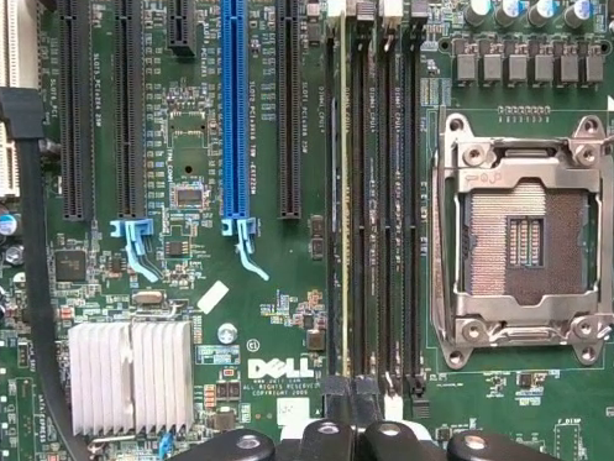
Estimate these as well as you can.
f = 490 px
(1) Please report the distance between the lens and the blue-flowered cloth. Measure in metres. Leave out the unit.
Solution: blue-flowered cloth not found
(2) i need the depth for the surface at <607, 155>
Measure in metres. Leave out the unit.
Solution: 0.194
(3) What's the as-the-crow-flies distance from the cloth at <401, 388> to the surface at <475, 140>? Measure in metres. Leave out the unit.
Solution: not in view
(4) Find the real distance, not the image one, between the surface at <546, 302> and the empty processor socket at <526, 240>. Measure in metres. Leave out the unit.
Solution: 0.026
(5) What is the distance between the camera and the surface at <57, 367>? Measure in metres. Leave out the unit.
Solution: 0.193
